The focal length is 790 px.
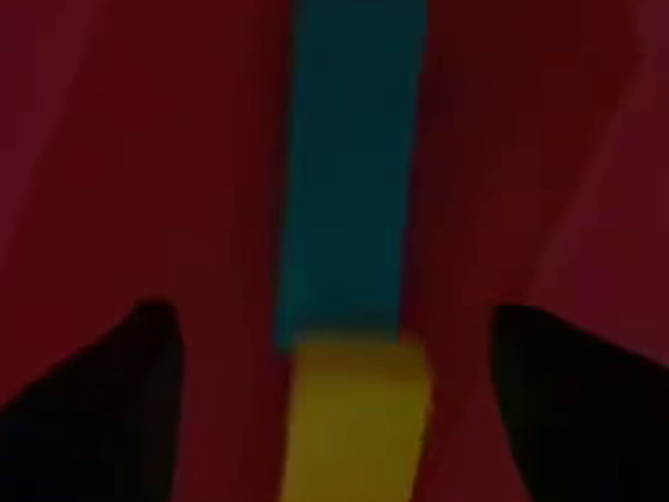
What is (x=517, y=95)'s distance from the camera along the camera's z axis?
16.4cm

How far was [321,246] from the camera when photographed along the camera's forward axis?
15.2 centimetres

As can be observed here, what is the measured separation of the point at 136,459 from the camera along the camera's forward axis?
0.265 feet

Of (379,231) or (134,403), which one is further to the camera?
(379,231)

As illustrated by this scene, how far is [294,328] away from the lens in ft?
0.510

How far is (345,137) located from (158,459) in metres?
0.076

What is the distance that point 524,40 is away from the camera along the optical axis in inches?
6.32

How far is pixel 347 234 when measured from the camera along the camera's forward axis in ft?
0.498

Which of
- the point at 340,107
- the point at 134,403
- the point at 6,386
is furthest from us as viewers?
the point at 6,386

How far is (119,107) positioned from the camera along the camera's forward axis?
0.157 meters

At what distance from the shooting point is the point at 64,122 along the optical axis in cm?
15.7

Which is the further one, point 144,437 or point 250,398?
point 250,398

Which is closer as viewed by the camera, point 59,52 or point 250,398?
point 59,52

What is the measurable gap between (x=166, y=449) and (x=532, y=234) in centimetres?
10.2

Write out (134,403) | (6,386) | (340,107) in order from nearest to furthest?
1. (134,403)
2. (340,107)
3. (6,386)

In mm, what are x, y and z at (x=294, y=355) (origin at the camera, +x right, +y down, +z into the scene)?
(-8, 20, 152)

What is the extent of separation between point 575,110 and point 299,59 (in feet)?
0.198

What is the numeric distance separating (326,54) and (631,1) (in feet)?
0.208

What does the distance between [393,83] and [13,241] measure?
0.085 metres

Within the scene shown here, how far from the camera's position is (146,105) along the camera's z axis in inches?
6.21

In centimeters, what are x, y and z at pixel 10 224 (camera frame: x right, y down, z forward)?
(-6.8, -0.6, 16.0)

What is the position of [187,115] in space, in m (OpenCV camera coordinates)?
(-0.030, -0.028, 0.159)
